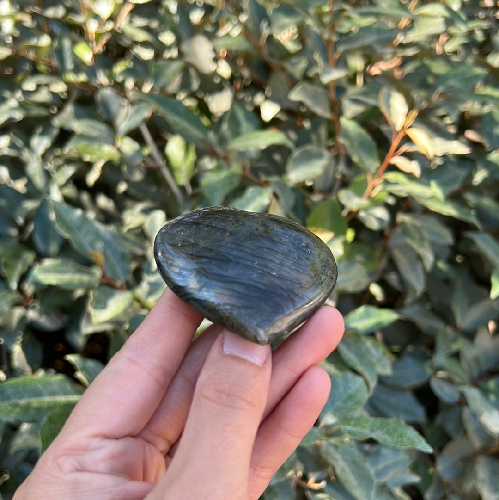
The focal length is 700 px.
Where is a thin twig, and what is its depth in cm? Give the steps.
Location: (161, 164)
Edge pixels: (141, 124), (180, 203)
Size in the image = sqrt((180 - 141)^2 + (203 - 124)^2) = 88 px
True size ≈ 4.8 cm
Depth = focal length * true size / size in the image = 700 * 4.8 / 88 = 38.2 cm
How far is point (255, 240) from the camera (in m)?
0.28
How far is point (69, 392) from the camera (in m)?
0.30
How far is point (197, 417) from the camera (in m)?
0.24
